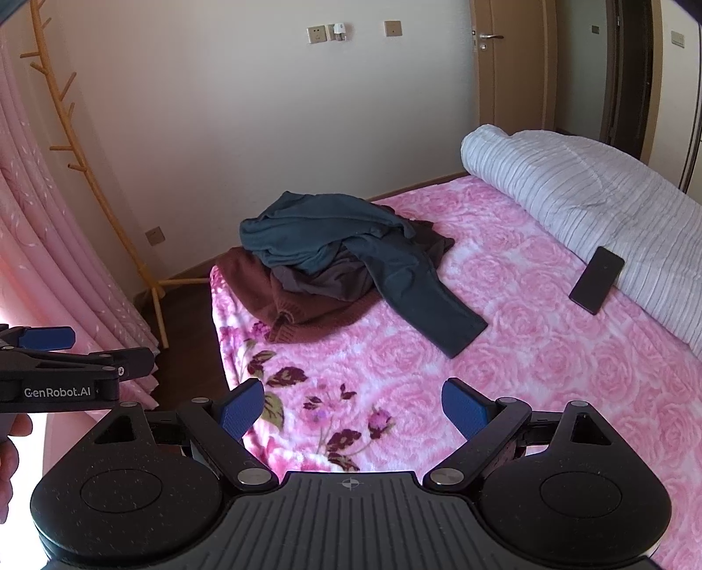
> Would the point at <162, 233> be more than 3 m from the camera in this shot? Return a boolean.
false
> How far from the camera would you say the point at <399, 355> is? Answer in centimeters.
54.6 cm
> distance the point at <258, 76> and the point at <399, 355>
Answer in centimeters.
134.9 cm
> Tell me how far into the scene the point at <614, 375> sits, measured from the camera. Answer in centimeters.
45.6 cm
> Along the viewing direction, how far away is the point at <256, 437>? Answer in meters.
0.473 m
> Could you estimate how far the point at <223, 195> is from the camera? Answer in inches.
57.3 in
